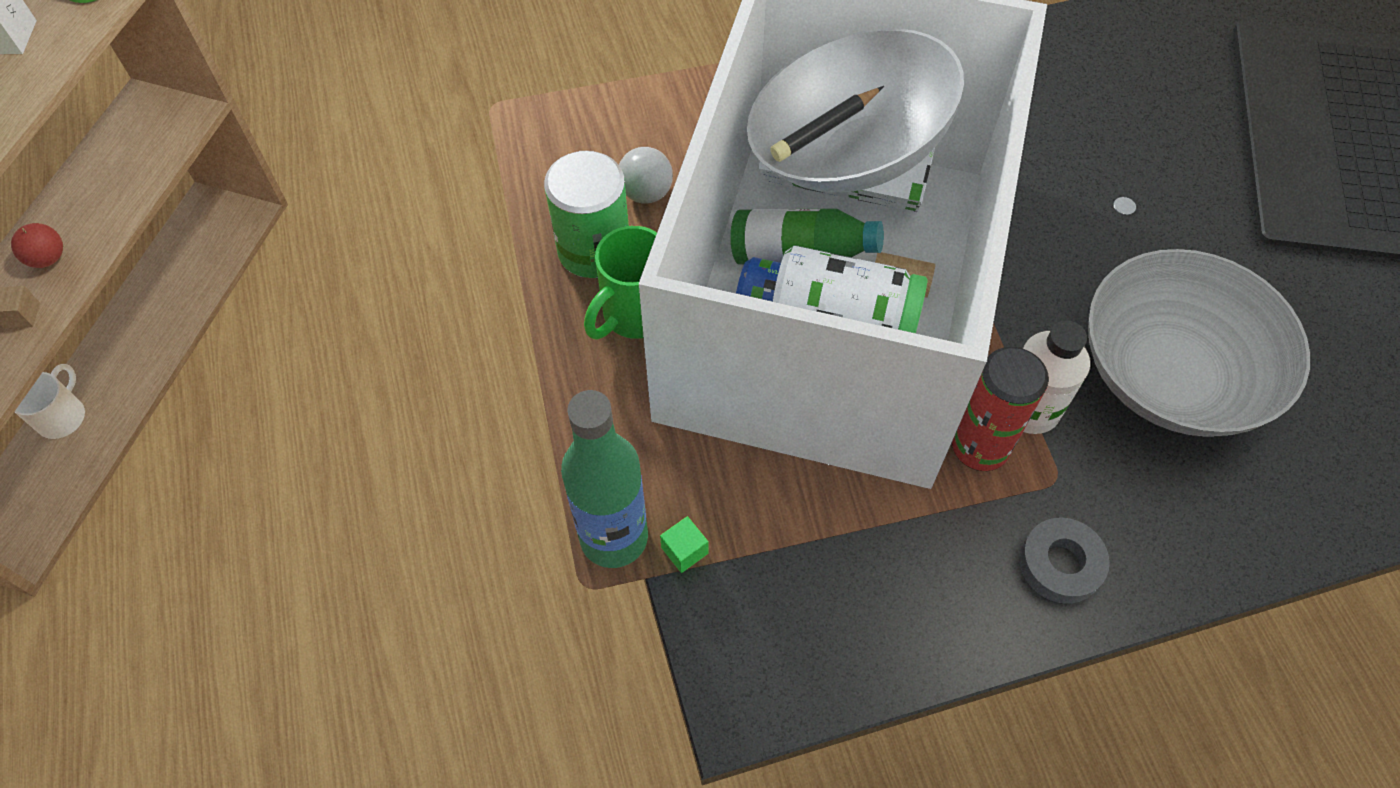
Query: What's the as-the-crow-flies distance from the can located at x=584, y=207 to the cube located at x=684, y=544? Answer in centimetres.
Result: 31.9 centimeters
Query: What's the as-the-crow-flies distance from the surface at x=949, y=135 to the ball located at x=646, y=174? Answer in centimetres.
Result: 31.1 centimeters
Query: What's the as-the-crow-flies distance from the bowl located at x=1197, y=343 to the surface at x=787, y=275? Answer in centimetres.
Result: 42.5 centimeters
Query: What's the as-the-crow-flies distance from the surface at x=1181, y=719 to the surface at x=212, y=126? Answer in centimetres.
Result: 186.3 centimeters
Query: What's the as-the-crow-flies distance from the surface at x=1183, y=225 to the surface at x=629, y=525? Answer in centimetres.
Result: 66.4 centimeters
